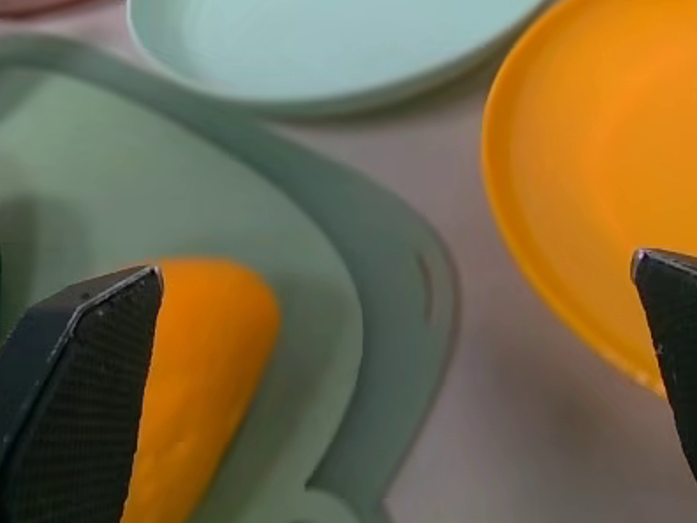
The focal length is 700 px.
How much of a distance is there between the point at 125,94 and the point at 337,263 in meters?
0.14

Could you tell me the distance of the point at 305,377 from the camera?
0.20 m

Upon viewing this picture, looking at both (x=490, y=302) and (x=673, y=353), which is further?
(x=490, y=302)

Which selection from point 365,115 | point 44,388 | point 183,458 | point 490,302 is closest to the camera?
point 44,388

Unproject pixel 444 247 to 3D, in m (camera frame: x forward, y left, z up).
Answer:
(0.214, -0.029, 0.004)

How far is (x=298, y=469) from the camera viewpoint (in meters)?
0.18

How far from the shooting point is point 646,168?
0.695 feet

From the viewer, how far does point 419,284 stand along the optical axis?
208 millimetres

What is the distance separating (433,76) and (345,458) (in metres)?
0.14

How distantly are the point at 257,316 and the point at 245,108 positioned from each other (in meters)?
0.12

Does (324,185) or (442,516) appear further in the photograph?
(324,185)

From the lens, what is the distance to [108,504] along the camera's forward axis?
0.260 feet

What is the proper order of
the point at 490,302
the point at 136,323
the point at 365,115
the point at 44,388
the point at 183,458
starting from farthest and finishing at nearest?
the point at 365,115 → the point at 490,302 → the point at 183,458 → the point at 136,323 → the point at 44,388

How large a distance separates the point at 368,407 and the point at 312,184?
86mm

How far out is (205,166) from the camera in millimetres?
257

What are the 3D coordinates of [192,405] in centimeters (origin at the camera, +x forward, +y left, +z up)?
(16.0, 3.6, -3.3)

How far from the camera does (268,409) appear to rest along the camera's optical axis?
0.628 feet

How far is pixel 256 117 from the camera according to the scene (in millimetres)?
268

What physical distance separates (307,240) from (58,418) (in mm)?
161

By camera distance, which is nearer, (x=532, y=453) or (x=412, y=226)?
(x=532, y=453)

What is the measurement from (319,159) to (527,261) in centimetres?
9.3

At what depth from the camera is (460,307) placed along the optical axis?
0.662 feet

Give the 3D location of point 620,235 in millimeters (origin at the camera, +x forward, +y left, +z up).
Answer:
(199, -77, 8)
